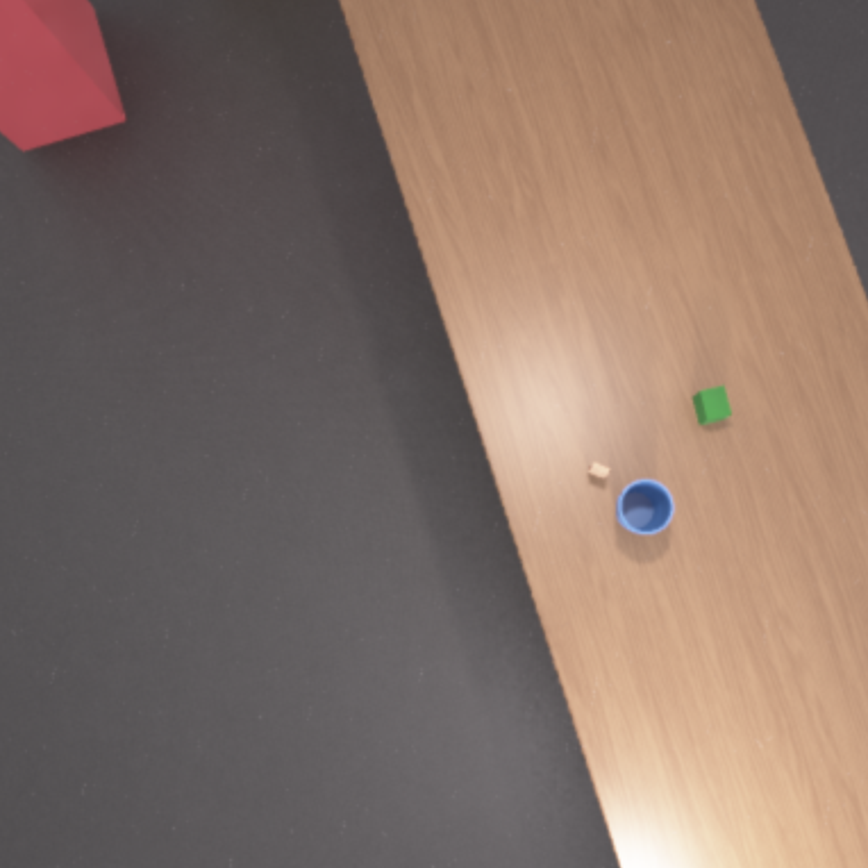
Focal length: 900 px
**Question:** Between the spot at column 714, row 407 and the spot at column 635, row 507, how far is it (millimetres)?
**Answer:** ~160 millimeters

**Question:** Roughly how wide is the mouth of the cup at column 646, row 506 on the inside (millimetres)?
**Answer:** ~59 millimeters

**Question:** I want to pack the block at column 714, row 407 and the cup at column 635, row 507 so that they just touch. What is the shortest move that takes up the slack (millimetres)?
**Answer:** ~108 millimeters

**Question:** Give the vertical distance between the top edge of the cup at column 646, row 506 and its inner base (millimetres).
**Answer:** ~85 millimeters

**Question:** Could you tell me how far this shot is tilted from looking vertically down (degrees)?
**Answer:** ~9°

